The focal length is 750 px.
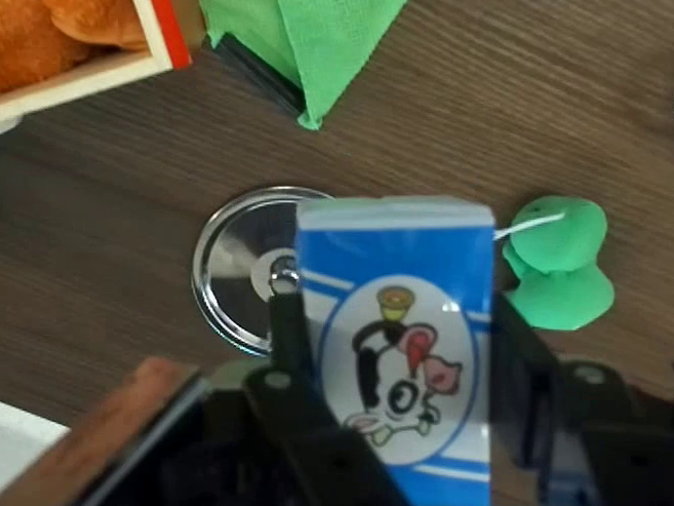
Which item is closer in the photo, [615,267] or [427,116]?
[427,116]

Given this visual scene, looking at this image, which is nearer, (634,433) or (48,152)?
(634,433)

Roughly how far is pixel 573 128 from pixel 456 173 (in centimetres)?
5.6

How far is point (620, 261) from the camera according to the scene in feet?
1.262

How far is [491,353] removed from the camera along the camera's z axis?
0.512 ft

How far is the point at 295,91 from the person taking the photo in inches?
13.58

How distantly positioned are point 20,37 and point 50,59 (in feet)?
0.046

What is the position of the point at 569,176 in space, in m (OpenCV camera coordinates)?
(0.109, -0.036, 0.367)

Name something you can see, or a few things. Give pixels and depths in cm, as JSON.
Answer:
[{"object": "pot lid", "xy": [244, 250], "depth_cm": 38.2}, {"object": "milk carton", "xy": [397, 364], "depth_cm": 15.1}]

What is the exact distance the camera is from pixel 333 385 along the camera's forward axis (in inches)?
5.98

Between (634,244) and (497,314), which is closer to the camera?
(497,314)

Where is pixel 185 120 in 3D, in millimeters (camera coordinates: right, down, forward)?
(-73, -63, 355)

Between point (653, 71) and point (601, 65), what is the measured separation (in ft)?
0.074

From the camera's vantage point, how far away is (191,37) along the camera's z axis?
11.27 inches

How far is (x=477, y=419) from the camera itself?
0.499 feet

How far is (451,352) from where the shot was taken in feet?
0.491

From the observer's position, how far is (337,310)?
0.490 feet

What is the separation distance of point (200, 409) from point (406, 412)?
5.0 cm
